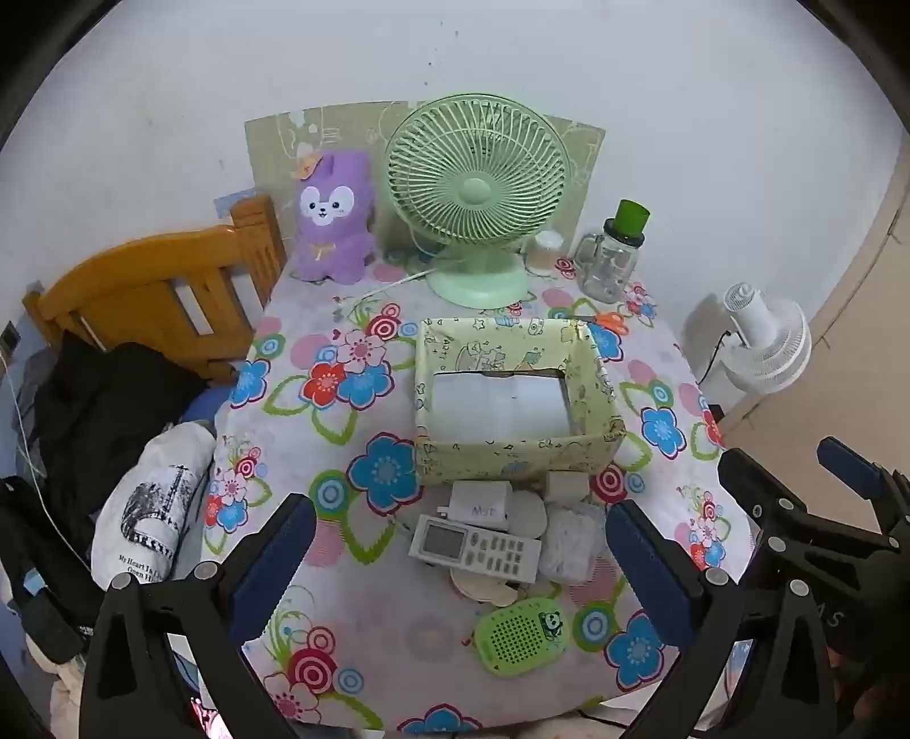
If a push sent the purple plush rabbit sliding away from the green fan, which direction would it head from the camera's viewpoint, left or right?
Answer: left
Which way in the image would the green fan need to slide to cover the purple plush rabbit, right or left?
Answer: left
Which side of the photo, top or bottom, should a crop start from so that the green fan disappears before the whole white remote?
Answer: top
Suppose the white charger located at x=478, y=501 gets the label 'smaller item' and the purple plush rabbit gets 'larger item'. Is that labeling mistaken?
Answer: no
